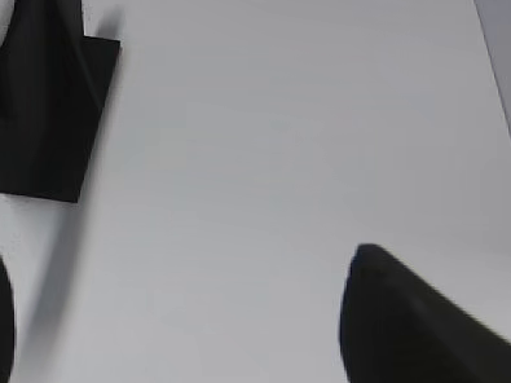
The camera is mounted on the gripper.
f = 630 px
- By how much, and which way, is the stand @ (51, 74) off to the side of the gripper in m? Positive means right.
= -0.079
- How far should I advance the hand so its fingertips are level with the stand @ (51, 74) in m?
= 0.296
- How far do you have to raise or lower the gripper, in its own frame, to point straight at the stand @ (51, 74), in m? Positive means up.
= -0.041
